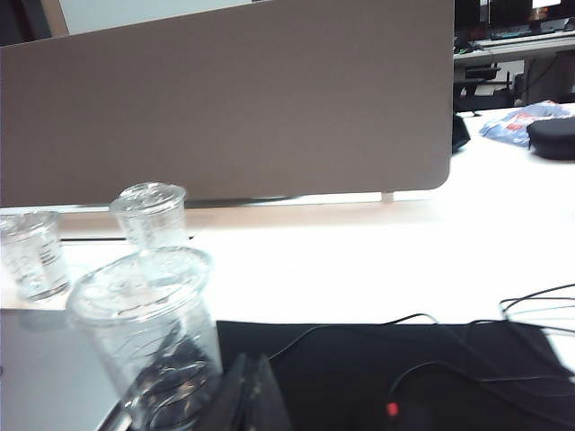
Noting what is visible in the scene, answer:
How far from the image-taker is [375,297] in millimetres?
472

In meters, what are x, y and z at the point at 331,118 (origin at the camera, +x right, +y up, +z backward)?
(0.064, 0.161, -0.682)

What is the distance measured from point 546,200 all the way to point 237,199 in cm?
54.7

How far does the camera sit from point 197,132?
2.448 feet

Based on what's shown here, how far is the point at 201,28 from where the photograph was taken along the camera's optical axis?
66.6 centimetres

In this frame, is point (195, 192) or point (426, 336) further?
point (195, 192)

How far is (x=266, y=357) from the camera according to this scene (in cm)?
39.8

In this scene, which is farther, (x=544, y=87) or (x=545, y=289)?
(x=544, y=87)

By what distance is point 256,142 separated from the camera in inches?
28.71

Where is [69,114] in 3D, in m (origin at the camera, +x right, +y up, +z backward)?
(-0.428, 0.192, -0.788)

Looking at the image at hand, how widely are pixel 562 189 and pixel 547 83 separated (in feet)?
13.482

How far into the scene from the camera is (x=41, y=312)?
497 mm

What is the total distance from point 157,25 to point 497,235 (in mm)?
622

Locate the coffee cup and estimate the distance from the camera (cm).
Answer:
(147, 331), 25.3 cm

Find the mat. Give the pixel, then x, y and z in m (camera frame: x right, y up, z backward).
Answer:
(430,377), at (0.118, -0.139, -0.350)

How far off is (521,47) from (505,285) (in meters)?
3.813

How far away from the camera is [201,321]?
27.5cm

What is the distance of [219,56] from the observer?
678 mm

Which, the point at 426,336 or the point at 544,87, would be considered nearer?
the point at 426,336
